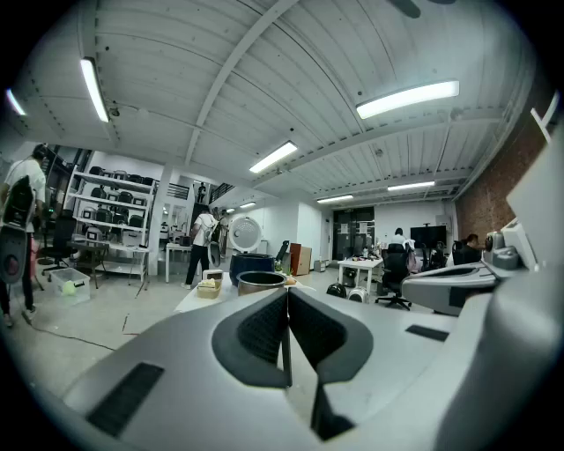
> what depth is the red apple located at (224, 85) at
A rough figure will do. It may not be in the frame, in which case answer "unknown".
unknown
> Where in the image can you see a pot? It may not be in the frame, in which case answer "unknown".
(262, 280)
